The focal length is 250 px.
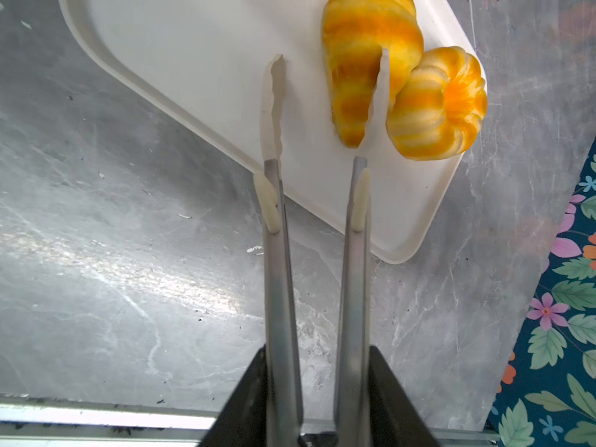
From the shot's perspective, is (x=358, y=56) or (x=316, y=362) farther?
(x=316, y=362)

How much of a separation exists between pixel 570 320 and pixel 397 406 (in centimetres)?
57.5

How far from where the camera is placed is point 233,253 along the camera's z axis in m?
0.195

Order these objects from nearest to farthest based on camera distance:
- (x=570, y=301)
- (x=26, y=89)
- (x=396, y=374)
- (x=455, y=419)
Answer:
1. (x=26, y=89)
2. (x=396, y=374)
3. (x=455, y=419)
4. (x=570, y=301)

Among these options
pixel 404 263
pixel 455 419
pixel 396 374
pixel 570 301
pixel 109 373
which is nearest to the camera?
pixel 109 373

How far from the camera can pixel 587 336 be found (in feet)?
1.250

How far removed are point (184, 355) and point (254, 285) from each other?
0.221ft

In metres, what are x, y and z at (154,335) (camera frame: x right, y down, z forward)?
(-0.098, 0.072, 0.184)

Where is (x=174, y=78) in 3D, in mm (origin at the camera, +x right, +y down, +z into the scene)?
(-75, -84, 159)

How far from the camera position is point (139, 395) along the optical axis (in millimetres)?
187

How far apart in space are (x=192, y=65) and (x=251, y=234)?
0.112 metres

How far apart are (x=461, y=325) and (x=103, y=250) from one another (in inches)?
15.78

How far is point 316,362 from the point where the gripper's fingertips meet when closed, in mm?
168

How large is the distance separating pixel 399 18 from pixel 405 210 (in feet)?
0.513

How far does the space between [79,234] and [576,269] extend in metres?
0.690

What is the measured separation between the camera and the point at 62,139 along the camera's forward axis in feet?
0.485

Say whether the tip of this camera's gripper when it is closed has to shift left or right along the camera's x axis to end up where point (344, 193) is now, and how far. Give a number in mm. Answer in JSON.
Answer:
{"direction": "right", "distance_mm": 36}

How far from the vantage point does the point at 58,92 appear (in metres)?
0.144

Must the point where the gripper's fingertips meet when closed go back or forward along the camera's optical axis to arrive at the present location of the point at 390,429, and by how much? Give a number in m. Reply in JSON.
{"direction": "back", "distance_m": 0.031}

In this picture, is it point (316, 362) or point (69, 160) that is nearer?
point (69, 160)

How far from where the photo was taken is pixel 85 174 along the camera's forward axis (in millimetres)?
154

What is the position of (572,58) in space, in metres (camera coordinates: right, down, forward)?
(0.419, -0.237, 0.341)

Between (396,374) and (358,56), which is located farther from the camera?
(396,374)

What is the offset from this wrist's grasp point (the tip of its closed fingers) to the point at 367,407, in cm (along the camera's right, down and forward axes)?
(1.5, 0.7, -1.6)

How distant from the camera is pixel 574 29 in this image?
1.087 feet

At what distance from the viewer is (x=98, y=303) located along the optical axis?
0.552ft

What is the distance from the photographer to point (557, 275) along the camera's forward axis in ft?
1.442
